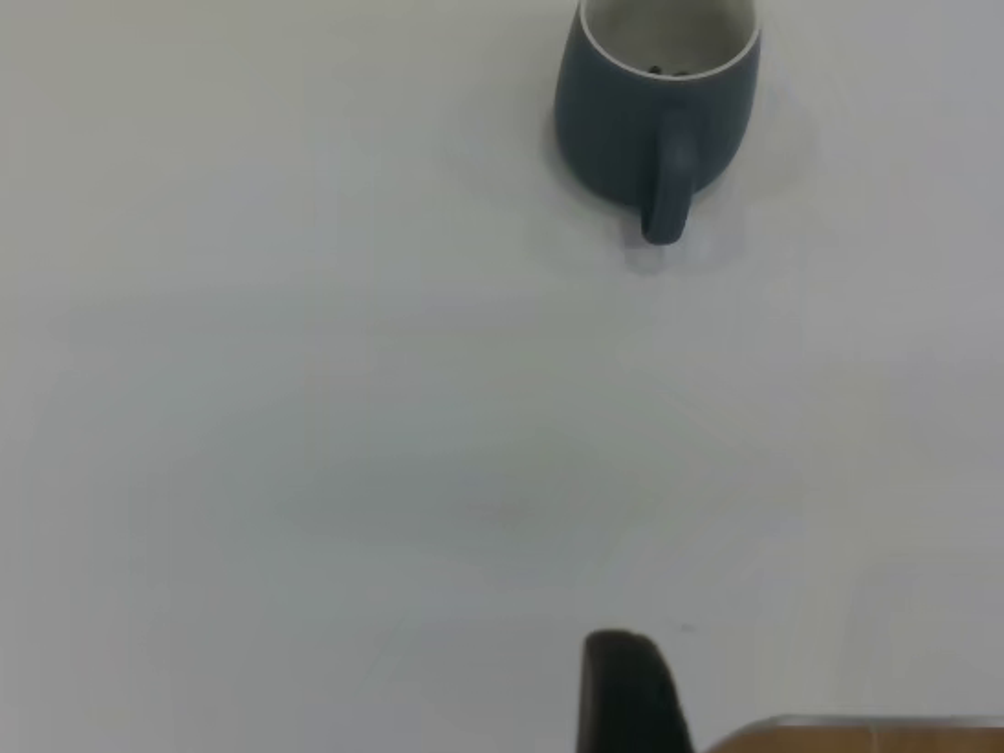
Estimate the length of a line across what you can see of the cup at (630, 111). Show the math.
Real size ≈ 9.0 cm
Endpoints: (555, 101), (743, 128)
Size in the image = √((743 - 555)² + (128 - 101)²) = 190 px
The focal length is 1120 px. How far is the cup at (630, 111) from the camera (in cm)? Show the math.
Depth = focal length × real size / size in the image = 1120 × 9.0 / 190 = 53.1 cm
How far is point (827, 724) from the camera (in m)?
0.46
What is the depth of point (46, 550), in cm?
49.8
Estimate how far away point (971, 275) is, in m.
0.54
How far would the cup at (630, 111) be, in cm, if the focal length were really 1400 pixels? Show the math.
Depth = focal length × real size / size in the image = 1400 × 9.0 / 190 = 66.3 cm
